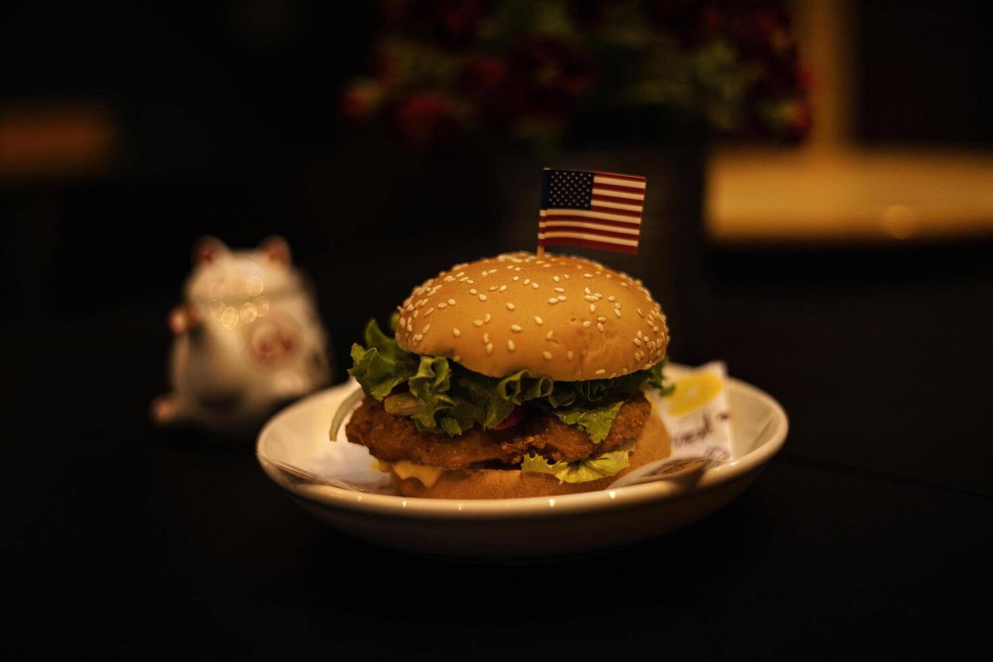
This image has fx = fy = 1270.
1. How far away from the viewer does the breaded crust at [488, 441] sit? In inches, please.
19.2
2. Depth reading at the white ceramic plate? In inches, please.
16.7
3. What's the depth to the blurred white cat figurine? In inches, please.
24.2
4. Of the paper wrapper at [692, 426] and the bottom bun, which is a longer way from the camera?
paper wrapper
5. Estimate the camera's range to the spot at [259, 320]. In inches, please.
24.5
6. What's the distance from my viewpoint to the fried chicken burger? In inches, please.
18.7
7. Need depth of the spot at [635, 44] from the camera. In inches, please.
25.8
